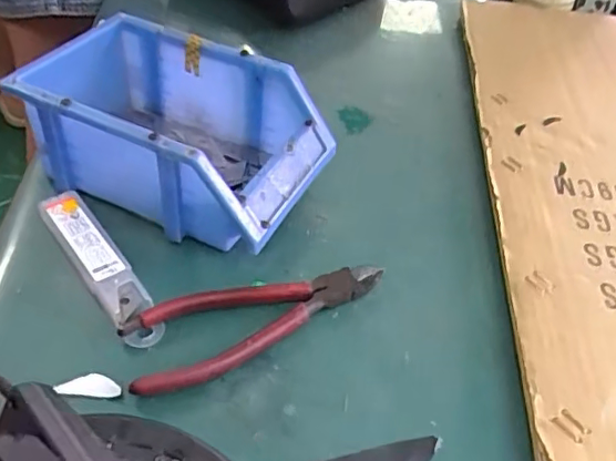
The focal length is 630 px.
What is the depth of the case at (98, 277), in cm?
37.6
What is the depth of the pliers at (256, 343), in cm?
35.9
